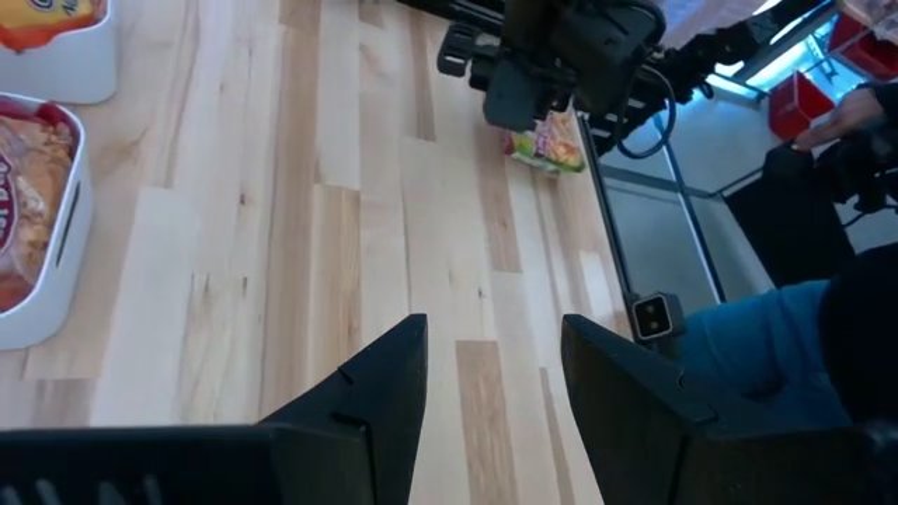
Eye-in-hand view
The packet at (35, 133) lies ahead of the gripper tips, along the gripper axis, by 0.172 meters.
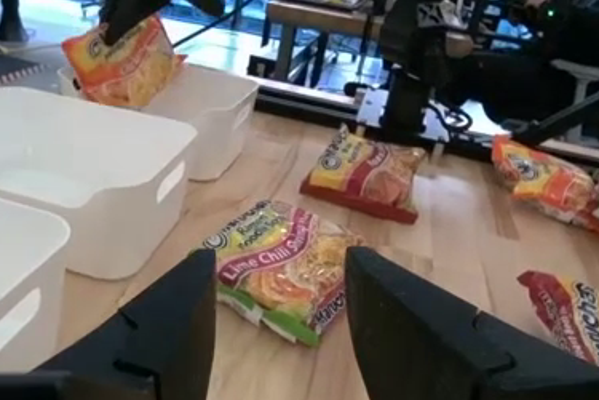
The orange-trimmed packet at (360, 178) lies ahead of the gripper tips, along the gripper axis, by 0.393 meters.
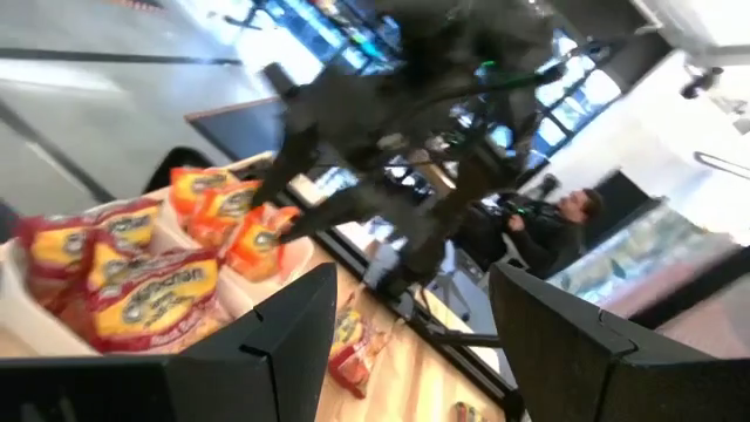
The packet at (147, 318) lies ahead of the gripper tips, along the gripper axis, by 0.194 meters.
